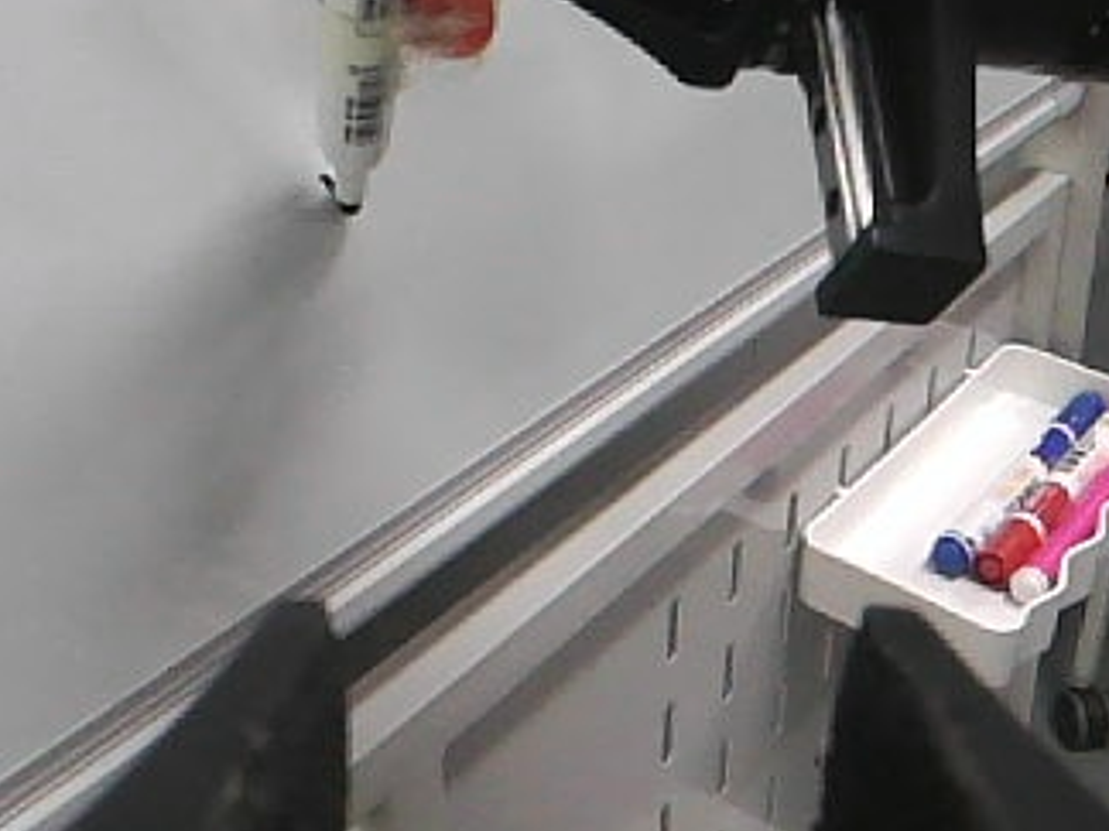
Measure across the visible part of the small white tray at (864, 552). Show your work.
Physical size ≈ 9.3 cm
Opposite edges: (907, 439), (1094, 578)
Apparent size = sqrt((1094 - 907)^2 + (578 - 439)^2) = 233 px
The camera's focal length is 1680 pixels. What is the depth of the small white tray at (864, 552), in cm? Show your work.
Distance from the camera = focal length * physical size / apparent size = 1680 * 9.3 / 233 = 67.1 cm
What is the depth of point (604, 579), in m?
0.480
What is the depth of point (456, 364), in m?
0.403
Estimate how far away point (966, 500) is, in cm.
66.4
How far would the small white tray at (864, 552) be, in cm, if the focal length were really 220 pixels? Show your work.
Distance from the camera = focal length * physical size / apparent size = 220 * 9.3 / 233 = 8.8 cm
